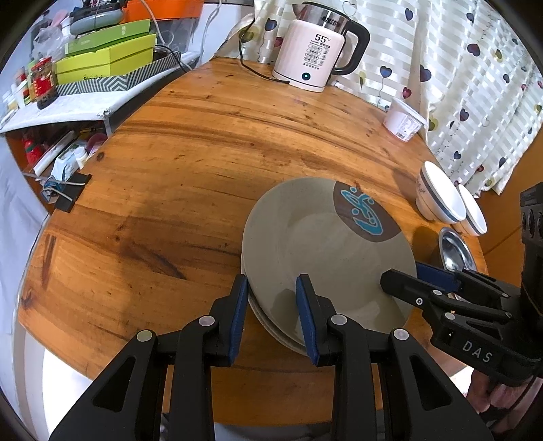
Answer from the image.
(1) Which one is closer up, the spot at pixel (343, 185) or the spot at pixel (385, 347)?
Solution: The spot at pixel (385, 347)
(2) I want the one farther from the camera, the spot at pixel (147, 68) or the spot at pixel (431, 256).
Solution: The spot at pixel (147, 68)
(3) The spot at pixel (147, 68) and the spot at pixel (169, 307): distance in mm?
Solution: Roughly 463 mm
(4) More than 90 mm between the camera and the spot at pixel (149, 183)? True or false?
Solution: True
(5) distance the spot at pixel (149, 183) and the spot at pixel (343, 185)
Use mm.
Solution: Roughly 190 mm
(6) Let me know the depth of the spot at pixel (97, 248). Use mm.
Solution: Roughly 131 mm
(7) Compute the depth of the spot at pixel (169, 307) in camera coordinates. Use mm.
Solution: Roughly 129 mm
